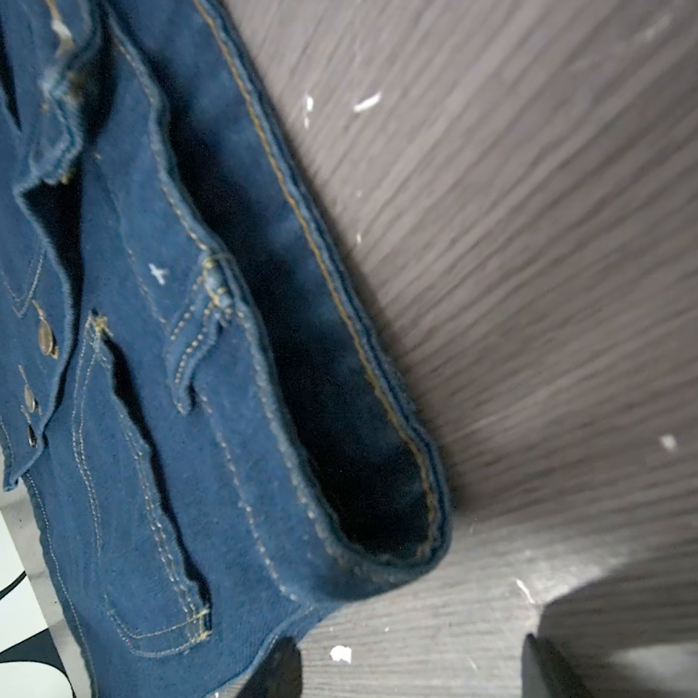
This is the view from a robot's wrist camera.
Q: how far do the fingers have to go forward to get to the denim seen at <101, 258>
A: 9.7 centimetres
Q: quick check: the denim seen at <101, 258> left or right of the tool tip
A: left
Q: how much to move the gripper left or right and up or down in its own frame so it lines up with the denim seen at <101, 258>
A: 10.4 centimetres left and 5.8 centimetres up
